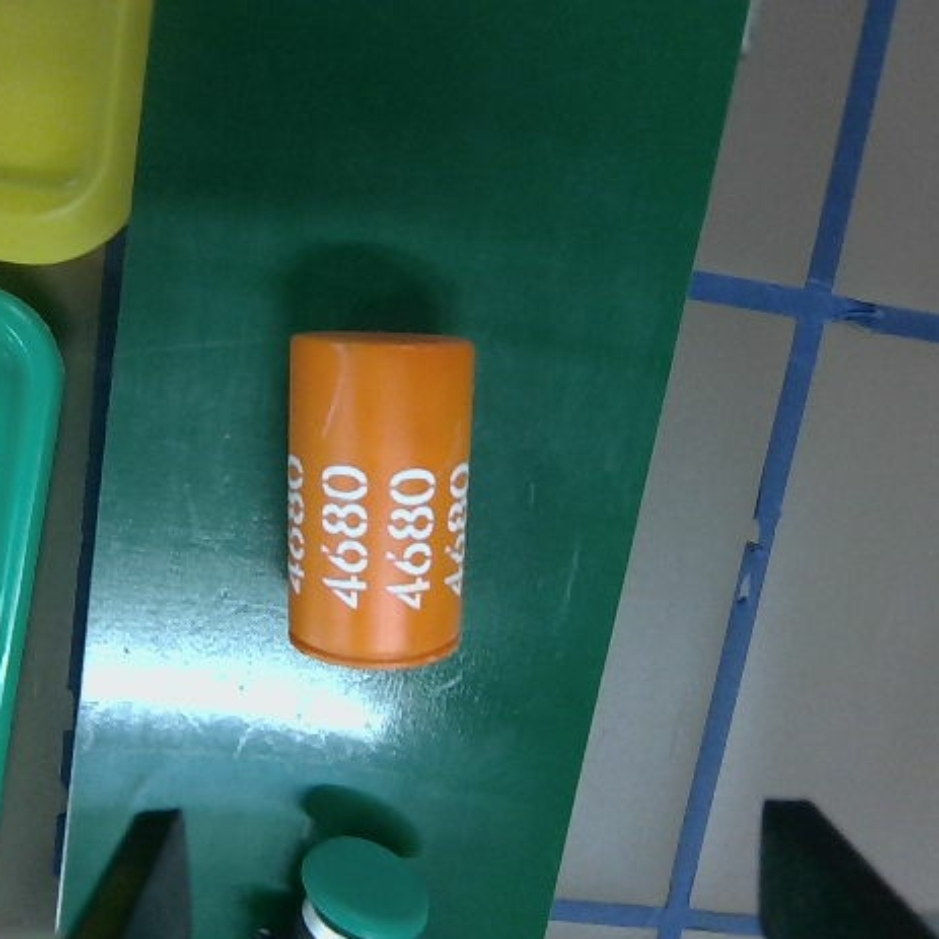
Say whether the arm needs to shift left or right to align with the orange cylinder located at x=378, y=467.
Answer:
left
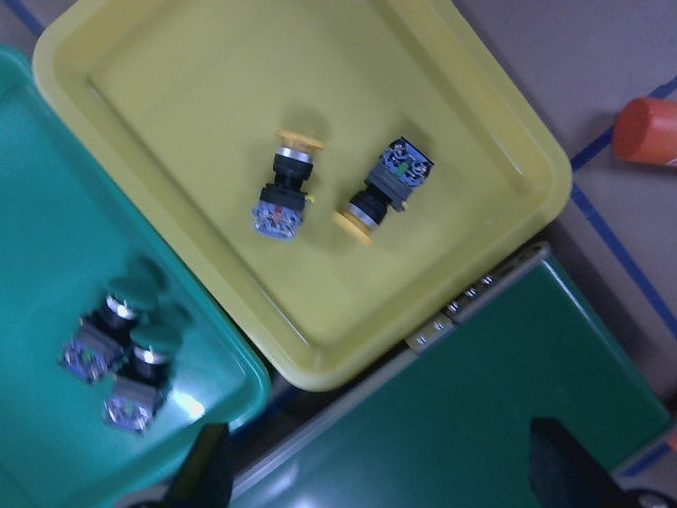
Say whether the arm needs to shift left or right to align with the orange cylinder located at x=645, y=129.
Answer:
right
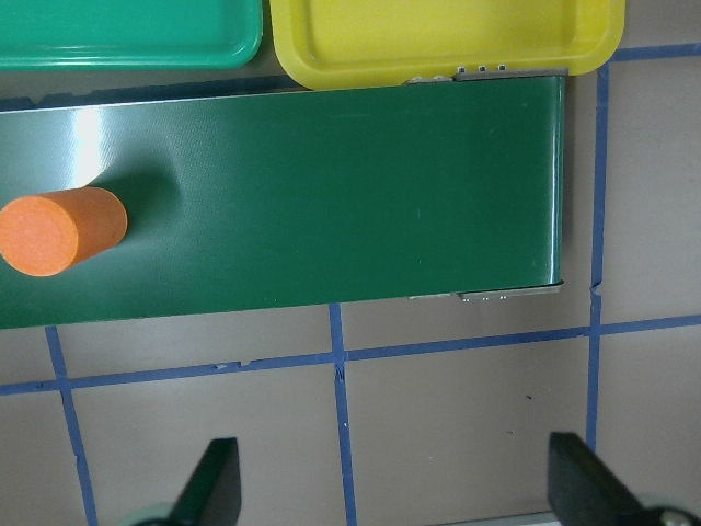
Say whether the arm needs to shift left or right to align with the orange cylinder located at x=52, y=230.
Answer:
left
